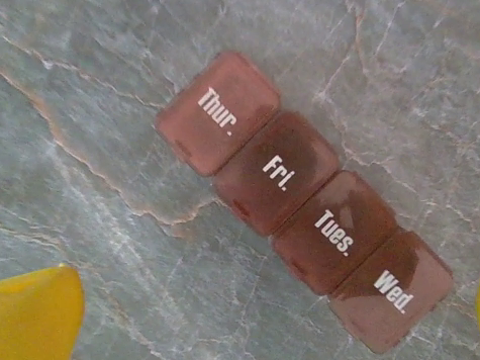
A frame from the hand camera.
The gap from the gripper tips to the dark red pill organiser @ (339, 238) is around 5cm.
